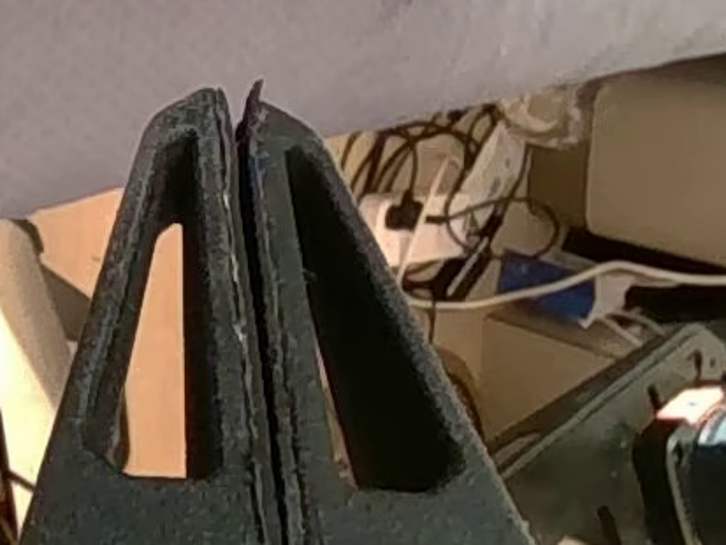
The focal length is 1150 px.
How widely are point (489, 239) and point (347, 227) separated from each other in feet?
4.710

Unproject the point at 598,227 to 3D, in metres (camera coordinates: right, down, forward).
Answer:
(0.286, -0.060, 1.534)

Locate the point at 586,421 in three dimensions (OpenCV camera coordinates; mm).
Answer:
(102, 70, 589)

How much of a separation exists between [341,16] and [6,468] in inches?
18.43

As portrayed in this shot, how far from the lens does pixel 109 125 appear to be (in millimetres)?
397

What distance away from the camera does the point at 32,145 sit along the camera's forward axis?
0.375 meters

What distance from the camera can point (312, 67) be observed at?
467 millimetres

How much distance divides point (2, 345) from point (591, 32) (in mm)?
416

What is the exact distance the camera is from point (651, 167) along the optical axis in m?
1.458

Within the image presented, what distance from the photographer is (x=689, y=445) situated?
0.601 m

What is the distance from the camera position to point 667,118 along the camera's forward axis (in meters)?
1.421

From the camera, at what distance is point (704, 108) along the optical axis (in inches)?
54.61

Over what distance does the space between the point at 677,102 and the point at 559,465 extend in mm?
921

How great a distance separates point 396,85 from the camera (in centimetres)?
52.5

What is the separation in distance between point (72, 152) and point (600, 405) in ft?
1.026

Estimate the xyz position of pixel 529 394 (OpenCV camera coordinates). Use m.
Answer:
(0.202, 0.154, 1.557)

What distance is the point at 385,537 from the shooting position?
3.31 inches

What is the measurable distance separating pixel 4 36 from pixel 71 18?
0.085 ft
